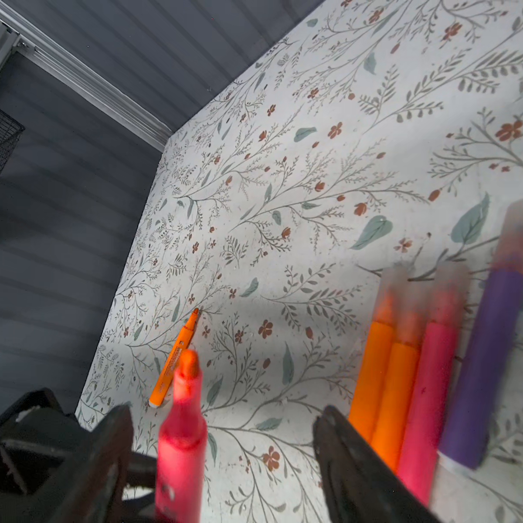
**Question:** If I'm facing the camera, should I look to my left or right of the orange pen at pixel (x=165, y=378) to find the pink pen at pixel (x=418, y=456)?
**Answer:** Left

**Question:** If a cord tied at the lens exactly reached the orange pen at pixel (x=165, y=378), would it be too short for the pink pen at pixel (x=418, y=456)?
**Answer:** No

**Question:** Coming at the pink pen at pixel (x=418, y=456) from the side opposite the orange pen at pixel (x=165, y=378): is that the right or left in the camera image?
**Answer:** Right

